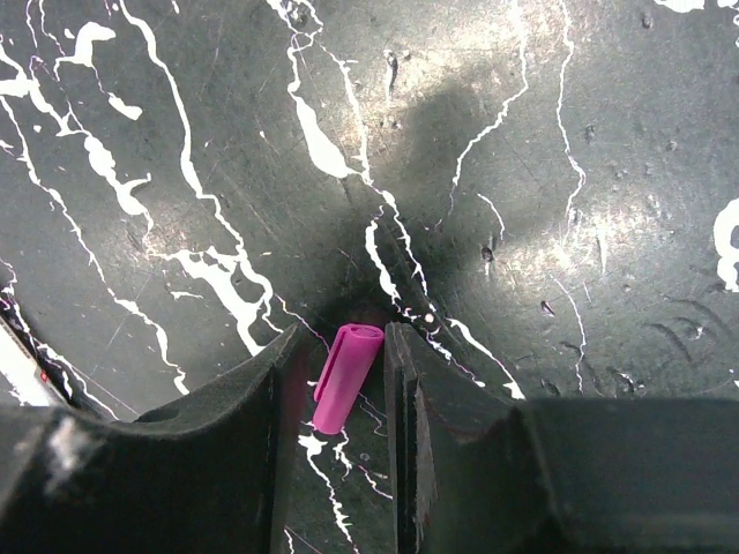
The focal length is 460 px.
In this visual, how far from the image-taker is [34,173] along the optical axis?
15.3cm

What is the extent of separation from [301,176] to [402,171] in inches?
1.22

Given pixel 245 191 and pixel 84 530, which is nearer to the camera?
pixel 84 530

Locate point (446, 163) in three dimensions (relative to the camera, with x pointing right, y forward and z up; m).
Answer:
(0.022, 0.133, 0.035)

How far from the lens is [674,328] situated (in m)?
0.139

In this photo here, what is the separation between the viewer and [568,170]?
0.423ft

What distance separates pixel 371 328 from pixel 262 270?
4.1cm

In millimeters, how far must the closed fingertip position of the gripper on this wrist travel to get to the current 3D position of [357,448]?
50

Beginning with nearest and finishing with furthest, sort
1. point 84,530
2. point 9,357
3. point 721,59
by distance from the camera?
point 84,530, point 721,59, point 9,357

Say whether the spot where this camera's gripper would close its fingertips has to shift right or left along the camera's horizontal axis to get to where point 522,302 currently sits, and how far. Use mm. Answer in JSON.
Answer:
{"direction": "right", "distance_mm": 56}

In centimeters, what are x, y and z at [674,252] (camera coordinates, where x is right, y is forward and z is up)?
(8.9, 13.2, 0.9)

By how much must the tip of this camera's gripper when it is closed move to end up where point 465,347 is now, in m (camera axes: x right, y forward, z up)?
(0.040, 0.001, -0.005)

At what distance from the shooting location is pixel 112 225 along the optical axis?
15.5 centimetres

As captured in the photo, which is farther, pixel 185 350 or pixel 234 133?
pixel 185 350

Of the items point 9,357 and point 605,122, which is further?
point 9,357

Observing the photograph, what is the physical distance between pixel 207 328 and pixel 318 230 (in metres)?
0.056

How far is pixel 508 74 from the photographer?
0.406 ft

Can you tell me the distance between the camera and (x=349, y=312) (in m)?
0.152

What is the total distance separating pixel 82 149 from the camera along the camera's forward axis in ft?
0.485

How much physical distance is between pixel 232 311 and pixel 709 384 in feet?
0.519

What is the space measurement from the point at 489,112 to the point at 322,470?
13.9 cm

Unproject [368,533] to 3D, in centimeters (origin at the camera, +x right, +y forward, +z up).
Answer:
(-0.1, 18.1, -10.1)

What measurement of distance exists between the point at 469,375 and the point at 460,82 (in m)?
0.092

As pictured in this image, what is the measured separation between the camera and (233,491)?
64 millimetres

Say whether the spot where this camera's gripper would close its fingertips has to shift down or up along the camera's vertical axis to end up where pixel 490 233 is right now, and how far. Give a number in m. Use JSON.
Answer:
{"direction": "up", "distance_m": 0.031}

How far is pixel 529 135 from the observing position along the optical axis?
12.8 cm

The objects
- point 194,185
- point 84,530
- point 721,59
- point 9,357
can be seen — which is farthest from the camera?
point 9,357
